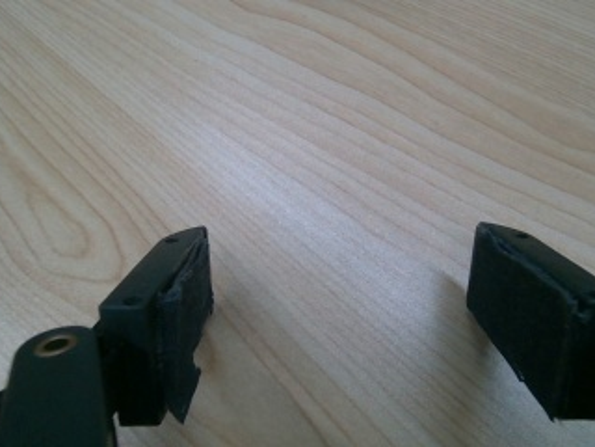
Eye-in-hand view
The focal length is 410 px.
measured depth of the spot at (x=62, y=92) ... 148 mm
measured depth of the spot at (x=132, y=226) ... 119 mm
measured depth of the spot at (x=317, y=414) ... 93 mm
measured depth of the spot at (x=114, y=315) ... 61 mm
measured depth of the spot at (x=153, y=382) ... 64 mm
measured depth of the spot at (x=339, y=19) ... 166 mm
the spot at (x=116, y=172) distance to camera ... 129 mm
